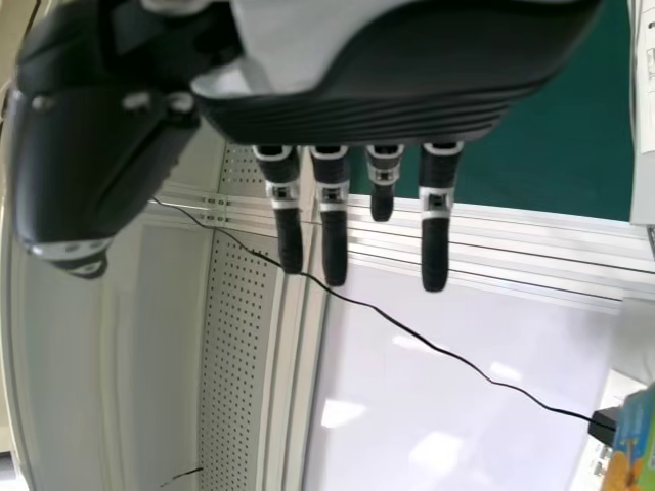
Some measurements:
Q1. Can you tell me whether the spot at (469, 407) or the spot at (159, 246) is closer to the camera?
A1. The spot at (469, 407).

Q2. How much further from the lens than the spot at (628, 224) is the spot at (419, 286)? Roughly is fine.
A2. 18cm.

Q3. Estimate the camera's range to the spot at (263, 232). Roughly is fine.
A3. 79cm.

